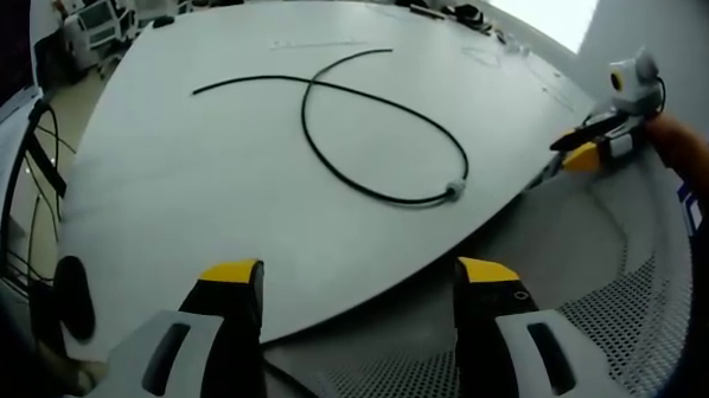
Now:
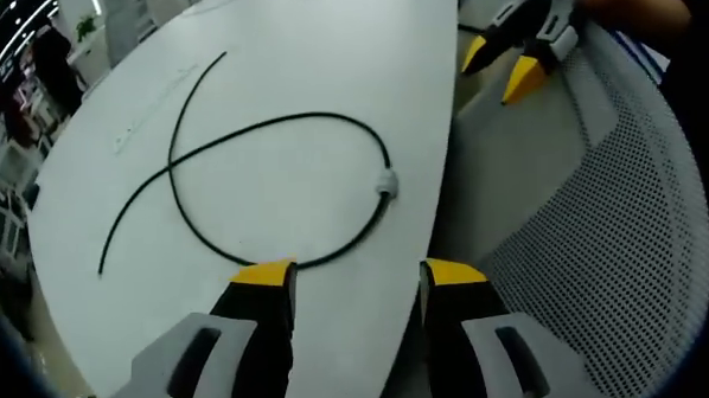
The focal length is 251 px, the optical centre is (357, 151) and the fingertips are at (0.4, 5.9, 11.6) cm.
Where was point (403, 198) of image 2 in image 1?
[459, 204]
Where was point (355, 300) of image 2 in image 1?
[385, 234]
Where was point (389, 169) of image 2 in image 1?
[463, 180]
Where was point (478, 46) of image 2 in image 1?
[567, 132]
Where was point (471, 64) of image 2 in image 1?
[557, 146]
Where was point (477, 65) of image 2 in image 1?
[560, 149]
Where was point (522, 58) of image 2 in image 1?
[588, 143]
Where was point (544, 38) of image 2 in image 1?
[609, 136]
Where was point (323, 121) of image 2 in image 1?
[436, 131]
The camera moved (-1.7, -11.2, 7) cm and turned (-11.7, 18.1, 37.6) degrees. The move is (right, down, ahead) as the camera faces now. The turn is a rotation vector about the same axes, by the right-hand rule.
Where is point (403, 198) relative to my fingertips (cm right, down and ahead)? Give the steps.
Match in image 1: (459, 204)
Lens distortion: small
Corrected for the turn = (459, 204) rotated by (11.7, -18.1, -37.6) degrees = (374, 110)
Shift in y = 110 - 198 = -88 px
Pixels from centre = 110 - 151 = -41 px
Depth = (focal length * move down - pixels from centre * move ahead) / shift = (251 * (-11.2) - (-41) * 7) / (-88) = (-2811.2 - (-287)) / (-88) = -2524.2 / (-88) = 28.7 cm
Right of the camera ≈ 5.3 cm
Down from the camera ≈ 5.6 cm
Offset = (right, down, depth) - fingertips = (5.3, 5.6, 28.7) - (0.4, 5.9, 11.6) = (4.9, -0.3, 17.1) cm
Would closing now pinch that exact spot? no
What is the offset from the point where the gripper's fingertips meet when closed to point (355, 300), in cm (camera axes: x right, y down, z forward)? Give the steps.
Match in image 1: (385, 234)
Lens distortion: too large to triangulate
Depth ≈ 21.1 cm
Right of the camera ≈ -0.2 cm
Down from the camera ≈ 14.4 cm
Offset = (right, down, depth) - fingertips = (-0.2, 14.4, 21.1) - (0.4, 5.9, 11.6) = (-0.6, 8.5, 9.5) cm
Would closing now pinch that exact spot? no
